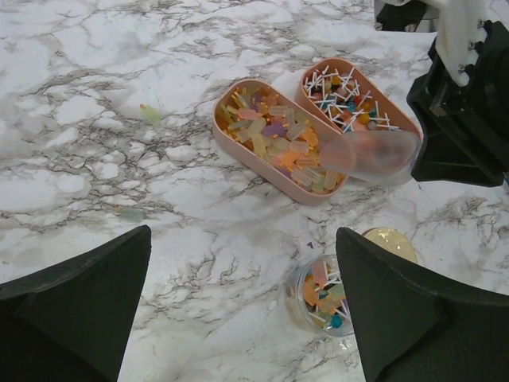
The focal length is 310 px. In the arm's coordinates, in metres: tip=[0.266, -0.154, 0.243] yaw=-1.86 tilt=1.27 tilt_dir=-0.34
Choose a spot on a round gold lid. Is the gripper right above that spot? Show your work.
Round gold lid: at (386, 238)
Spot straight below the gripper: (217, 285)
Gap right in the picture ≈ 0.214 m
Gap up in the picture ≈ 0.062 m
Picture right, in the arm's axes = (cos(yaw), sin(yaw)) = (cos(-1.86), sin(-1.86)) = (-0.285, -0.958)
Picture up, in the arm's axes = (-sin(yaw), cos(yaw)) = (0.958, -0.285)
Move = gap right × picture right + gap up × picture up = 0.214 × (-0.285, -0.958) + 0.062 × (0.958, -0.285) = (-0.002, -0.223) m
New position = tip + move = (0.266, -0.154) + (-0.002, -0.223) = (0.264, -0.377) m
Length of the move = √((-0.002)² + (-0.223)²) = 0.223 m
Lined up (within 0.02 m)? 0.223 ≥ 0.02, so no
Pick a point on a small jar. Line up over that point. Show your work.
Small jar: at (331, 321)
Spot straight below the gripper: (217, 285)
Gap right in the picture ≈ 0.128 m
Gap up in the picture ≈ -0.039 m
Picture right, in the arm's axes = (cos(yaw), sin(yaw)) = (cos(-1.86), sin(-1.86)) = (-0.285, -0.958)
Picture up, in the arm's axes = (-sin(yaw), cos(yaw)) = (0.958, -0.285)
Move = gap right × picture right + gap up × picture up = 0.128 × (-0.285, -0.958) + (-0.039) × (0.958, -0.285) = (-0.074, -0.112) m
New position = tip + move = (0.266, -0.154) + (-0.074, -0.112) = (0.192, -0.266) m
Length of the move = √((-0.074)² + (-0.112)²) = 0.134 m
Lined up before the move (within 0.02 m)? 0.134 ≥ 0.02, so no
